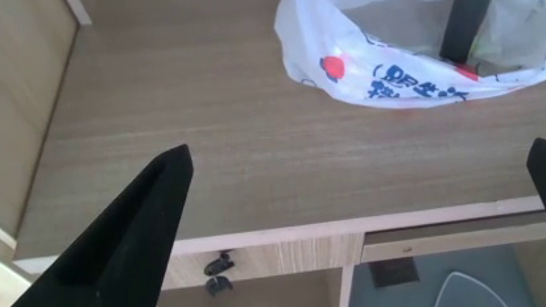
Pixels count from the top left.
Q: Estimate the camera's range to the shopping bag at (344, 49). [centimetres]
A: 40.4 centimetres or so.
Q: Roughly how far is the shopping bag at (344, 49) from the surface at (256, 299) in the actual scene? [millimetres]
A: 657 millimetres
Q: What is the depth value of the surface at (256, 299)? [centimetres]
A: Estimated at 90.9 centimetres.
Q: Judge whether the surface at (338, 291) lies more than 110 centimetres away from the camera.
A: No
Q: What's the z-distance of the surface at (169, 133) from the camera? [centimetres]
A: 46.2 centimetres, roughly.
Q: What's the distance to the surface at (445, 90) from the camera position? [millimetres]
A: The camera is 404 millimetres from the surface at (445, 90).
